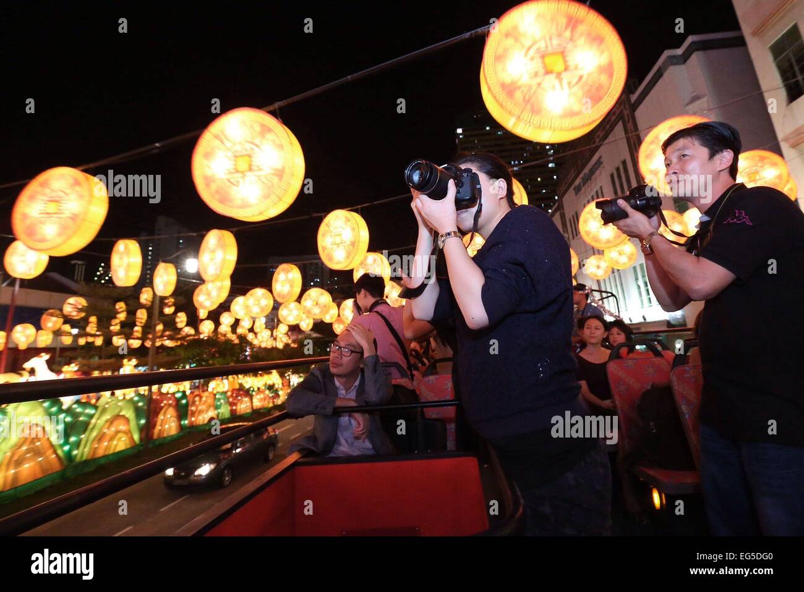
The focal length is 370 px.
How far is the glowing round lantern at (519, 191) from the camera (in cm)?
402.0
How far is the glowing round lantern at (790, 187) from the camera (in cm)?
493.4
